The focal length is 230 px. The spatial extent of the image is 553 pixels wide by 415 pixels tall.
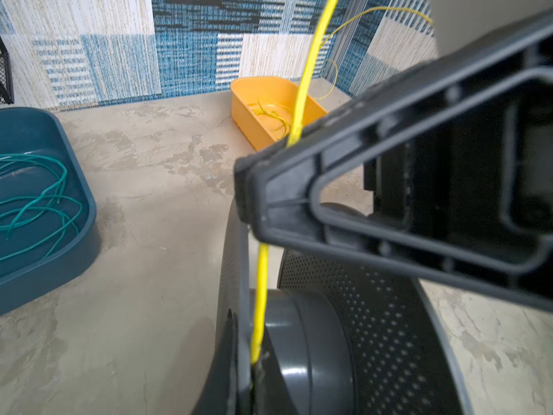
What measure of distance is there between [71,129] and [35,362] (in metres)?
0.335

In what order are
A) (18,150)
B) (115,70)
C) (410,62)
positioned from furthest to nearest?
1. (410,62)
2. (115,70)
3. (18,150)

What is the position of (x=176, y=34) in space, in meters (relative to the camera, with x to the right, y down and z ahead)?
(-0.208, -0.336, 0.450)

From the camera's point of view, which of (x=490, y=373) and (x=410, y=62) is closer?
(x=490, y=373)

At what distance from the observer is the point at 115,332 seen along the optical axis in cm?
21.7

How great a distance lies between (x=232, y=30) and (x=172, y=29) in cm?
14.3

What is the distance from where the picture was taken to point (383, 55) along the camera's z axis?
0.688m

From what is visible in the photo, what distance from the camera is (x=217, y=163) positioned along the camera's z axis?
399mm

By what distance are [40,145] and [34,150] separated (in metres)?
0.012

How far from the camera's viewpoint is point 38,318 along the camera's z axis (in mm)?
202

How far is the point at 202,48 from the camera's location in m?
0.502

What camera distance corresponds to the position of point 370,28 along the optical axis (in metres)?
0.685

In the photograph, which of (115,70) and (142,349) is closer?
(142,349)

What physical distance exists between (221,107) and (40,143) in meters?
0.329

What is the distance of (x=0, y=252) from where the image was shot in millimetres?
219

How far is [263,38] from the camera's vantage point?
584mm

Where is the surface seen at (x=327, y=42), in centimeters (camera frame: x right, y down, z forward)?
(15.4, -47.7, 72.9)
